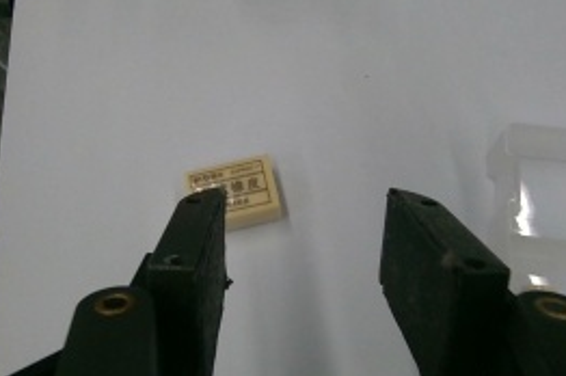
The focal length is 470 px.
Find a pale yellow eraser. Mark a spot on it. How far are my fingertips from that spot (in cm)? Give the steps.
Where the fingertips would meet: at (295, 226), depth ≈ 11.2 cm
Pale yellow eraser: at (245, 176), depth ≈ 17.2 cm
Ahead = object depth − fingertip depth = 17.2 − 11.2 = 6.0 cm
Right of the fingertips ≈ -1.3 cm
Down from the fingertips ≈ -1.4 cm
Total distance = √(ahead² + right² + down²) = √(6.0² + (-1.3)² + (-1.4)²) = 6.3 cm
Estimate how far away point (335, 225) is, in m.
0.175
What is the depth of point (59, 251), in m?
0.180
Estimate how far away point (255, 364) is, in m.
0.158
